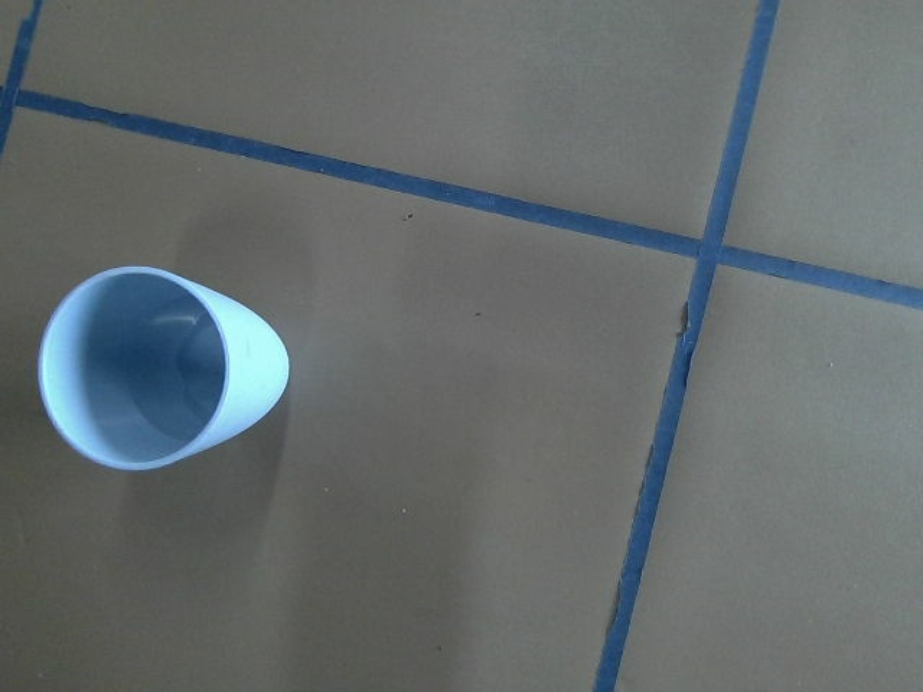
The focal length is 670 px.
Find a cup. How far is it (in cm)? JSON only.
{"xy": [160, 368], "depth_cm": 33.8}
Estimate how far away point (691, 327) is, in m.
0.347
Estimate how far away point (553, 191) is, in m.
0.355
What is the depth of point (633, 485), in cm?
34.6
